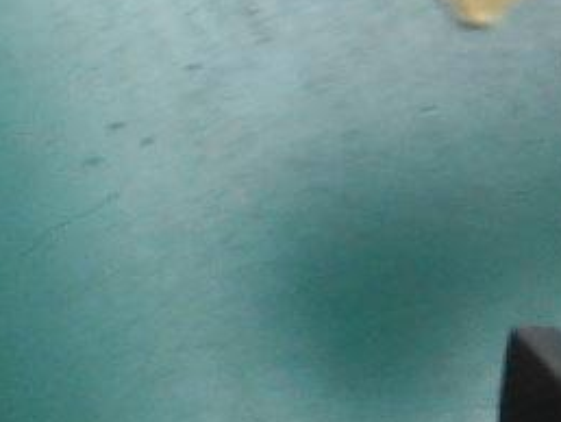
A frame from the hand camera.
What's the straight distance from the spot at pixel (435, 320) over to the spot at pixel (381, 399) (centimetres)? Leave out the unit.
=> 2.5
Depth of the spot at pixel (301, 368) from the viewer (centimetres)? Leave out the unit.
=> 27.5
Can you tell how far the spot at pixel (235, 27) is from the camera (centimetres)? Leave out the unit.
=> 32.3
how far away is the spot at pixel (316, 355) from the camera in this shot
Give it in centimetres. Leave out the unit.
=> 27.6
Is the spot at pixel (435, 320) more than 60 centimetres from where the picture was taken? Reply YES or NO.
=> NO.
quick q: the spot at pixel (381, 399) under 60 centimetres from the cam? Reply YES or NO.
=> YES.
